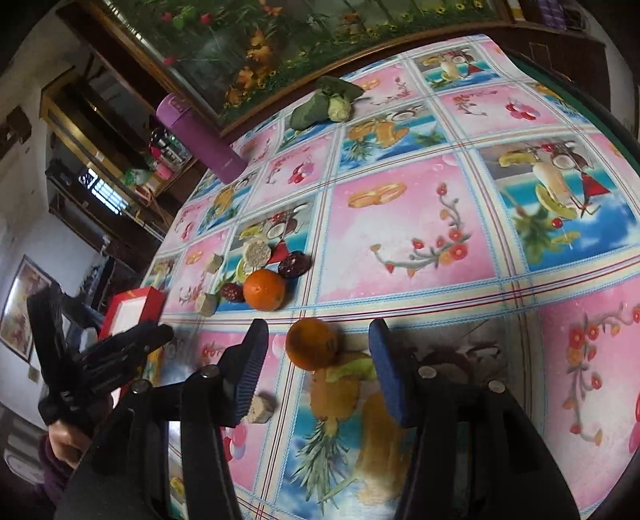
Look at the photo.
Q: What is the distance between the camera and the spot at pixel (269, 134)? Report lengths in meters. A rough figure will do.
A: 0.47 m.
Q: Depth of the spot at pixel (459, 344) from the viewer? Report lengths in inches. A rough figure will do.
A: 4 in.
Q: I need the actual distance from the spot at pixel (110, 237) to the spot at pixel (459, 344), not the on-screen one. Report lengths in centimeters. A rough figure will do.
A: 425 cm.
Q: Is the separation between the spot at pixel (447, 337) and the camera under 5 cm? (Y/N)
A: N.
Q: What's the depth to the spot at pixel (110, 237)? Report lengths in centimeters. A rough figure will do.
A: 279 cm.
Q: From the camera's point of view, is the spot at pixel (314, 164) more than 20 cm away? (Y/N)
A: Y.
